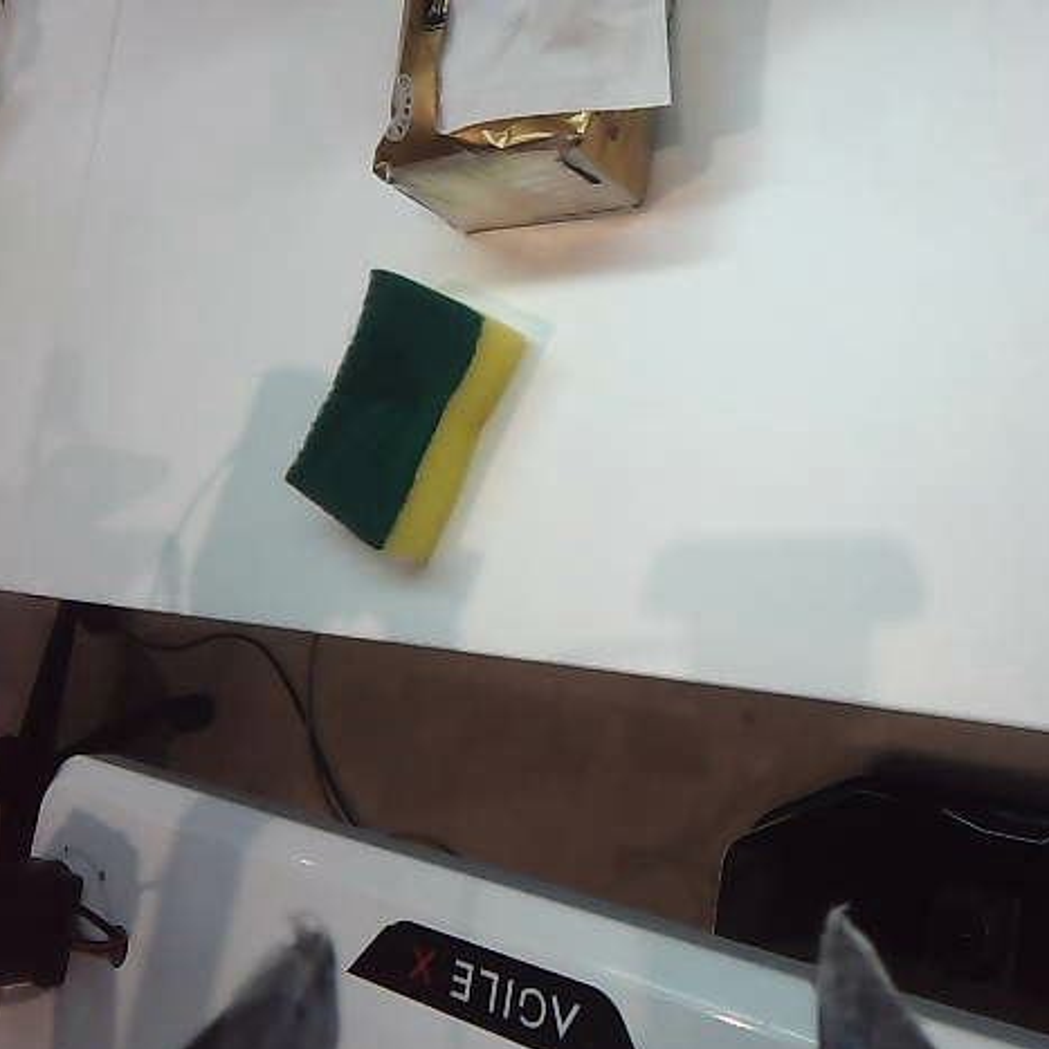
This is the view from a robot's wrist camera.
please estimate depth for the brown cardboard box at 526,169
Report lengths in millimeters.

375 mm

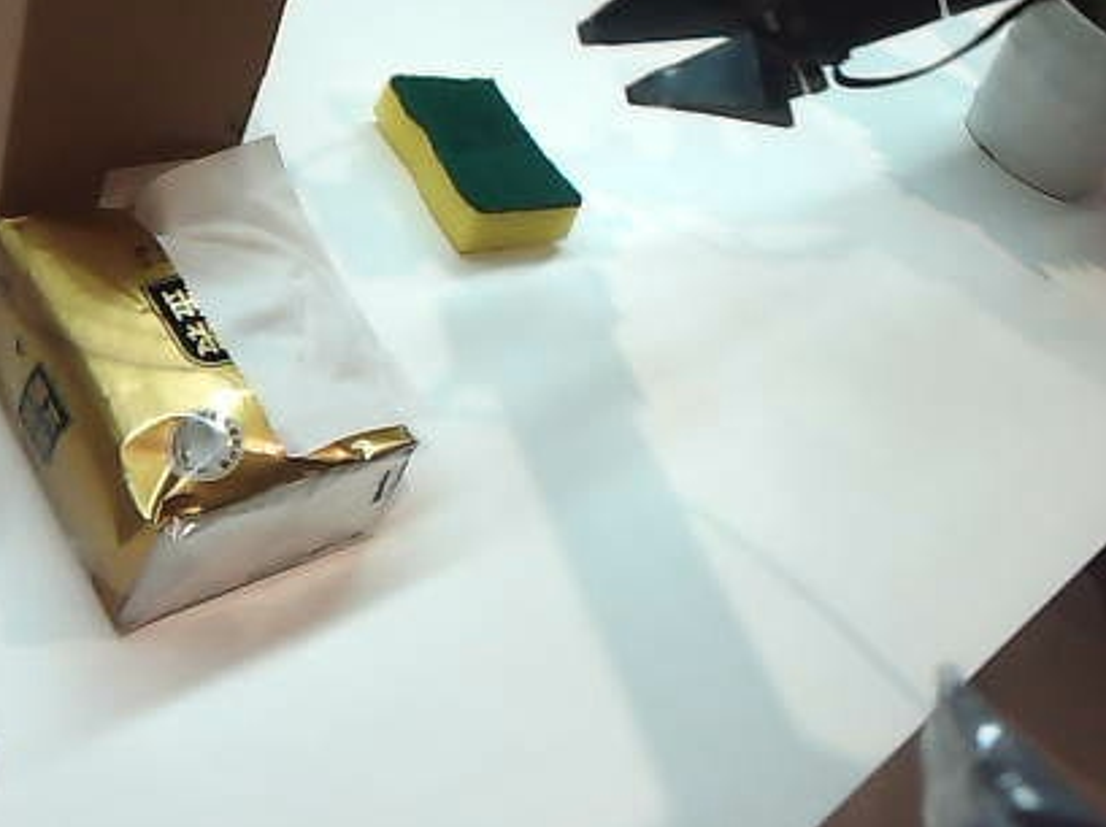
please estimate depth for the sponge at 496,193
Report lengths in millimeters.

605 mm

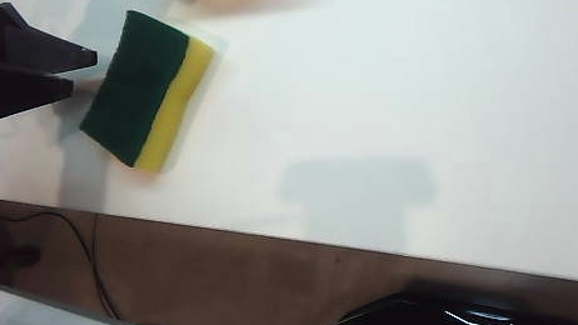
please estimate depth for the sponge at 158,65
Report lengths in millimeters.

406 mm

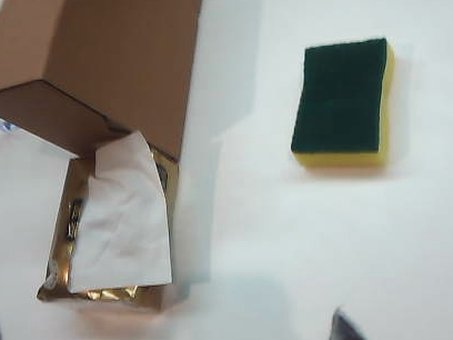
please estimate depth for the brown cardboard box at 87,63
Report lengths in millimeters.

409 mm

